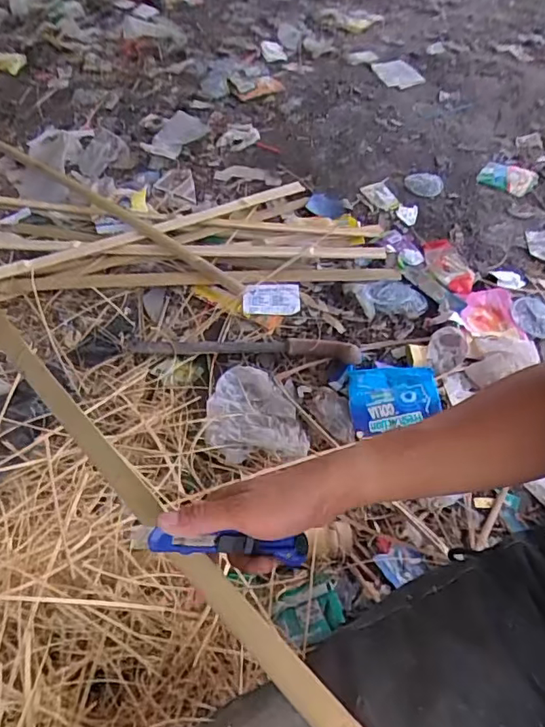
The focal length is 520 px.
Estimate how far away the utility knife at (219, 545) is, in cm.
42.0
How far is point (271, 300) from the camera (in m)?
0.996
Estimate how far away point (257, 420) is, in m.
0.814
